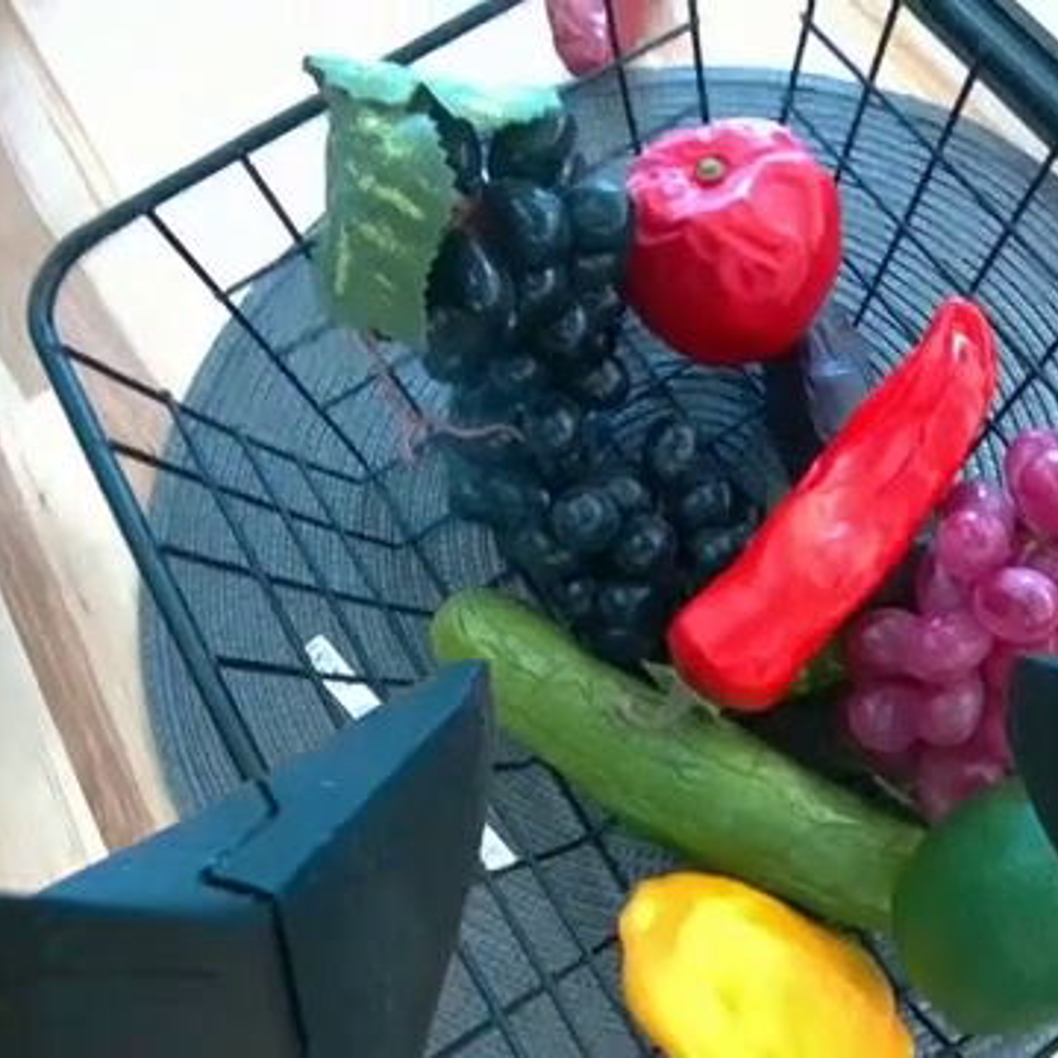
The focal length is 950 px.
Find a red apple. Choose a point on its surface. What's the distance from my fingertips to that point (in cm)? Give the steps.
Where the fingertips would meet: pixel (756, 692), depth ≈ 10.9 cm
Red apple: pixel (736, 207), depth ≈ 24.5 cm
Forward = object depth − fingertip depth = 24.5 − 10.9 = 13.6 cm
Right of the fingertips ≈ 0.8 cm
Down from the fingertips ≈ -10.2 cm
Straight-line distance = √(forward² + right² + down²) = √(13.6² + 0.8² + (-10.2)²) = 17.0 cm
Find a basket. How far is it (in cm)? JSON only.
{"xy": [154, 354], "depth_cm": 35.1}
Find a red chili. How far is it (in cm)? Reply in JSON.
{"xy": [841, 512], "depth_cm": 24.5}
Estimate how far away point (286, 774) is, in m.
0.07
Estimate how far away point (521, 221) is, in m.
0.22
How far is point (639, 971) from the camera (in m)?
0.24
